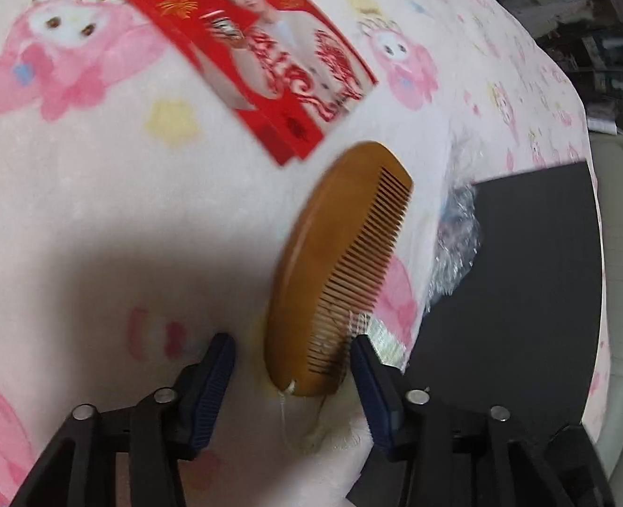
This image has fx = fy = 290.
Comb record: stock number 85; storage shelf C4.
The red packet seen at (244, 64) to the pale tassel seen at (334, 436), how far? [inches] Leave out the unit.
6.6
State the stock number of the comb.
Stock number 85
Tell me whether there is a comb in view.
Yes, there is a comb in view.
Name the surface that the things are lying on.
A soft, pale printed fabric
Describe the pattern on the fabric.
Pink cartoon characters and yellow stars
